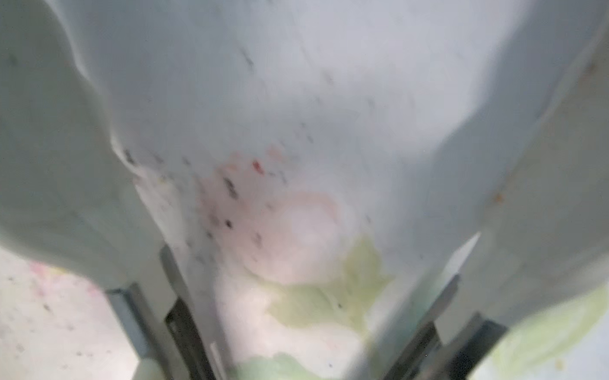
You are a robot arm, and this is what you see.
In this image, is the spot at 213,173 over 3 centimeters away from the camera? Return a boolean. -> true
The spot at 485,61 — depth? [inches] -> around 3 inches
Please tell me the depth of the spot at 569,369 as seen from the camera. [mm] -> around 96 millimeters
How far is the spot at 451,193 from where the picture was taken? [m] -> around 0.08 meters
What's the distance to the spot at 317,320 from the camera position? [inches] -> around 4 inches
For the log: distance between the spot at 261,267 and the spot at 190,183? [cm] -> around 3 centimeters
